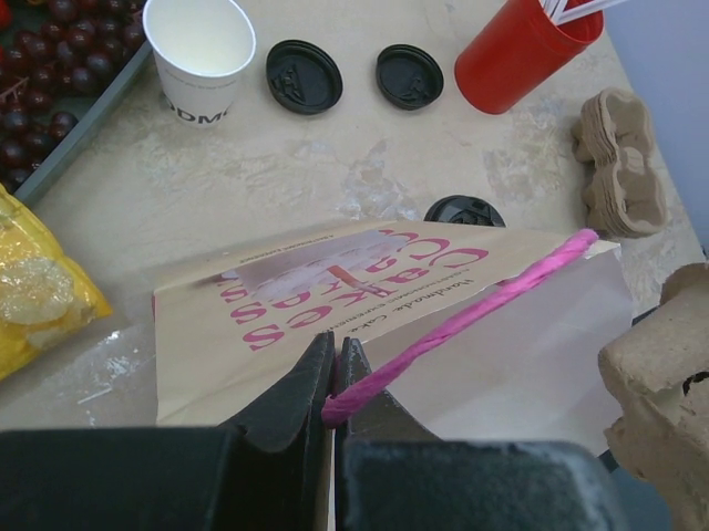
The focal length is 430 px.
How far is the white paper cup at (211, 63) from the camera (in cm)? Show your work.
Actual size ~ 7.7 cm
Endpoints: (155, 63), (250, 63)
Apparent size = 250 - 155 = 95 px
Distance from the camera = focal length * actual size / apparent size = 430 * 7.7 / 95 = 34.9 cm
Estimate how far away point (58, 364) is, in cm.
36.1
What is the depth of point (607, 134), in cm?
58.9
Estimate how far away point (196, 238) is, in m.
0.427
